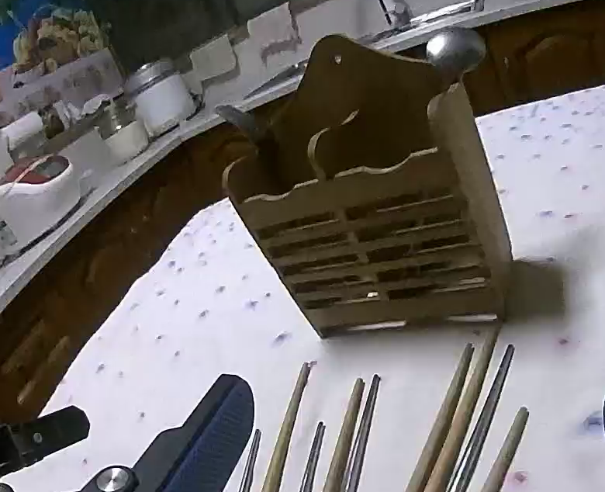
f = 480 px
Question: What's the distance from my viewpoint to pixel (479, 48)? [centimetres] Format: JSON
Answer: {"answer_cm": 25.2}

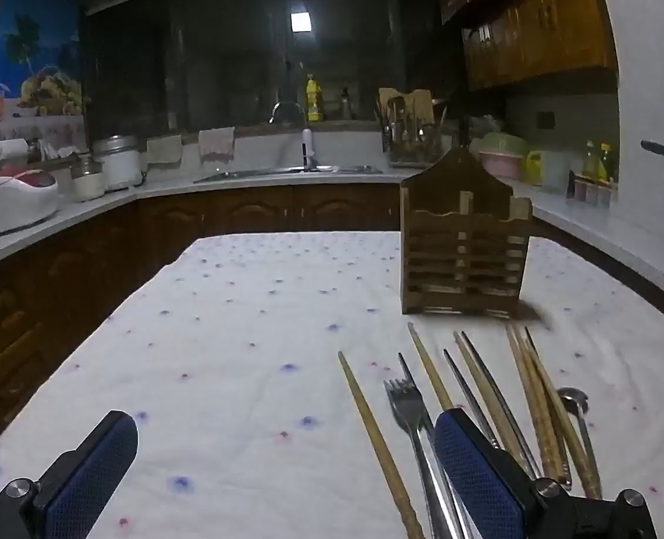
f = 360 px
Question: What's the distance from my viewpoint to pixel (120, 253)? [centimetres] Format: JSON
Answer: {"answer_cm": 129.3}

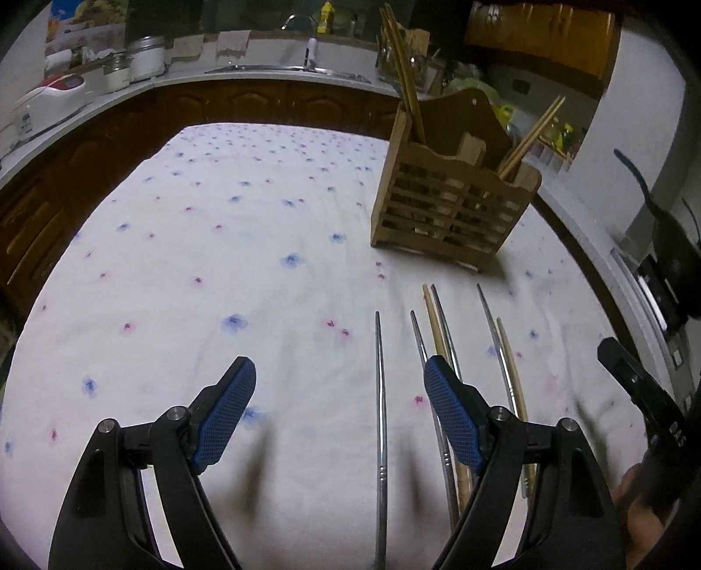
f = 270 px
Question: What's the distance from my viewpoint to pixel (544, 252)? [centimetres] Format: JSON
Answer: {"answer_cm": 35.5}

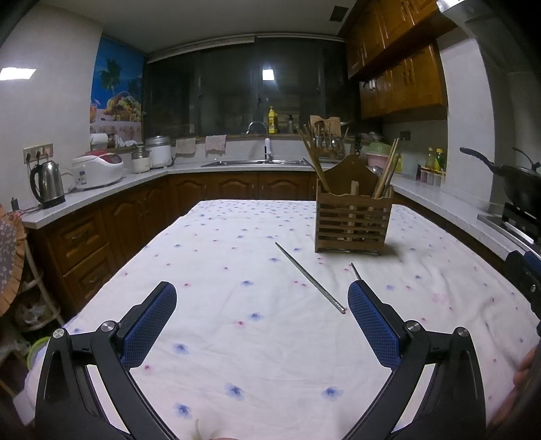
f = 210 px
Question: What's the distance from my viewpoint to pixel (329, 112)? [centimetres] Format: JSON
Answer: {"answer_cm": 181.1}

